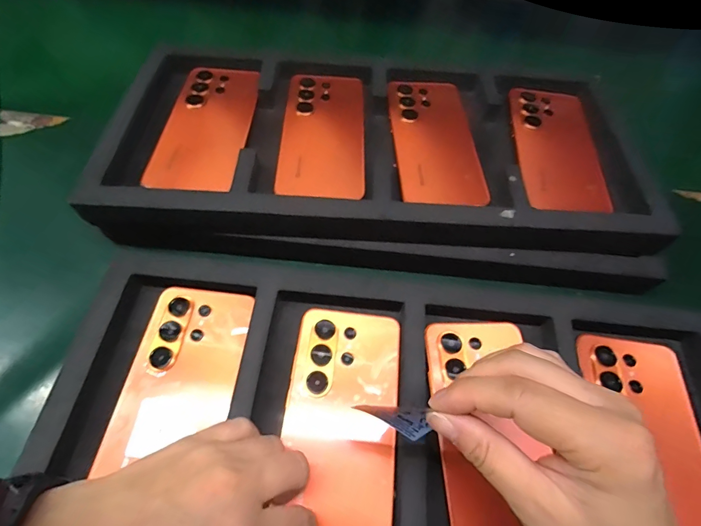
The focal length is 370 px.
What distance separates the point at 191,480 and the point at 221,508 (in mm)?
21

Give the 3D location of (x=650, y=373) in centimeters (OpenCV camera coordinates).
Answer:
(22.9, 8.5, 28.5)

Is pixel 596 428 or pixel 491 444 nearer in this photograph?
pixel 596 428

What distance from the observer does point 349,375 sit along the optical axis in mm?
275

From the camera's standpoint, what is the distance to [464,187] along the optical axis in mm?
330

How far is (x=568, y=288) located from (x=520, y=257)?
0.06 metres

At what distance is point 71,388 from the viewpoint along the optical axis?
0.819 feet

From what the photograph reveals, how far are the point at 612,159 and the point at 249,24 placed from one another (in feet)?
3.57

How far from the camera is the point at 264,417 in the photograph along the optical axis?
0.870 ft

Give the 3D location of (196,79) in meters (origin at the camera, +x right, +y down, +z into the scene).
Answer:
(-0.158, -0.188, 0.382)

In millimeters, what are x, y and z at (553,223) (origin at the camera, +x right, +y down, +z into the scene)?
(160, -31, 294)

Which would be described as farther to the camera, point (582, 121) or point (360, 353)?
point (582, 121)

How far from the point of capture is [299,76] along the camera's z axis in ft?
1.30

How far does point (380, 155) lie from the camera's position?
34.4 cm

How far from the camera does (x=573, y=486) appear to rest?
0.466 feet

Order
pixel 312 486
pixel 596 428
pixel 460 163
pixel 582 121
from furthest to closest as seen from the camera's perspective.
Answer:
pixel 582 121
pixel 460 163
pixel 312 486
pixel 596 428

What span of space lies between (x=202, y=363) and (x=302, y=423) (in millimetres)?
86

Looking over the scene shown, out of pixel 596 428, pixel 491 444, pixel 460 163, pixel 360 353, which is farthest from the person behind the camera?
pixel 460 163

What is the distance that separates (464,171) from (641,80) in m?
0.92

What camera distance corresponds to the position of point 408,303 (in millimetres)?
294

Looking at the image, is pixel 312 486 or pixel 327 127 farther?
pixel 327 127

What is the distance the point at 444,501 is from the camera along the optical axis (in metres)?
0.24

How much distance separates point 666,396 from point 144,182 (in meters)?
0.44
